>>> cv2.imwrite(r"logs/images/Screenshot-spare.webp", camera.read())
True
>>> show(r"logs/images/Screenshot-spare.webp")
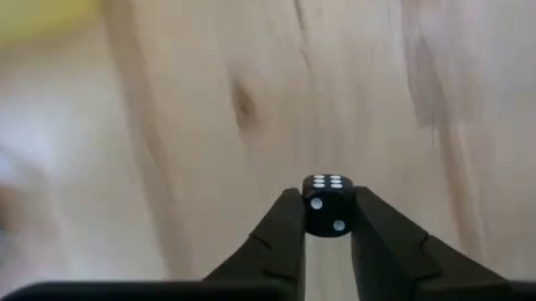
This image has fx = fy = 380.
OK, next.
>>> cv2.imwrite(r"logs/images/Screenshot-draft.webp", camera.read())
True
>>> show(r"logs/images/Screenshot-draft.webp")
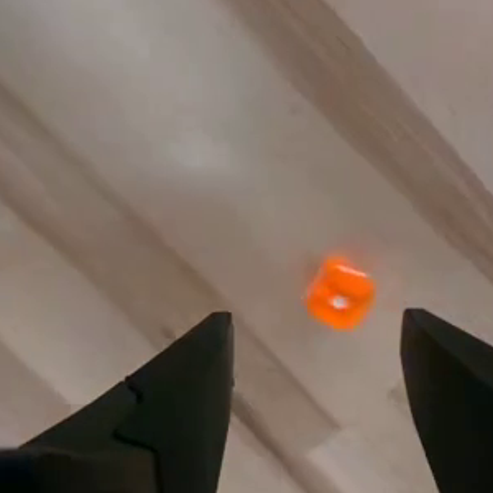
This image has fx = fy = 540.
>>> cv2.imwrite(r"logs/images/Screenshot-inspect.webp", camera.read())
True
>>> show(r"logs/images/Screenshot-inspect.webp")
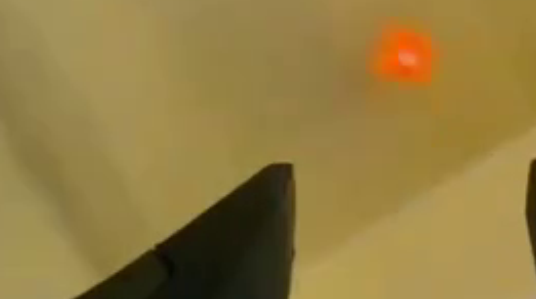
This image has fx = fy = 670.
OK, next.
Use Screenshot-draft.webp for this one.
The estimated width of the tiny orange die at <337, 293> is eighteen millimetres.
